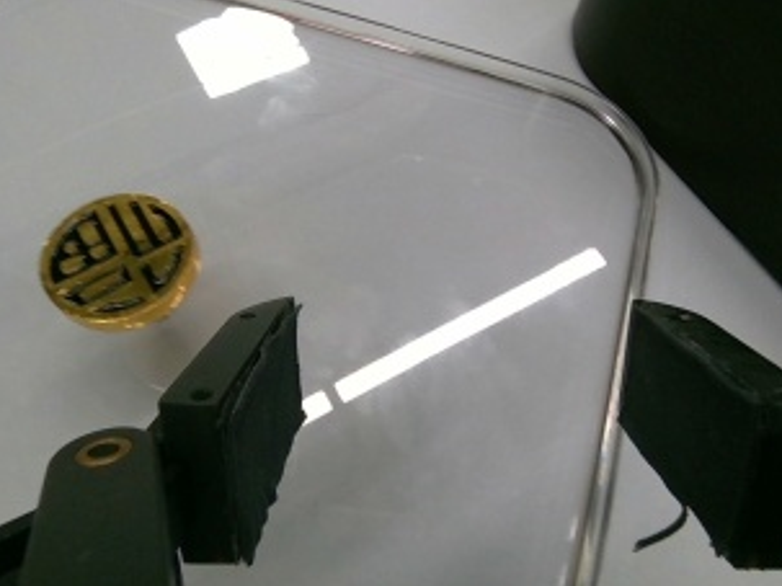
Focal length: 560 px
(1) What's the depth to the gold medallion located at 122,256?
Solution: 124 mm.
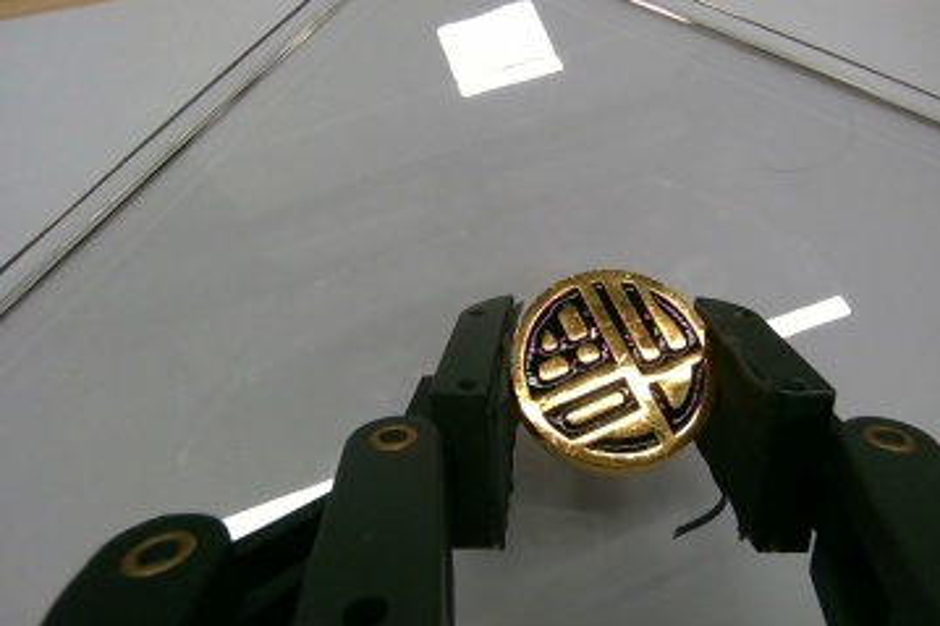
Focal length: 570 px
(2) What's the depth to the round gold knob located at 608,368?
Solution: 78 mm.
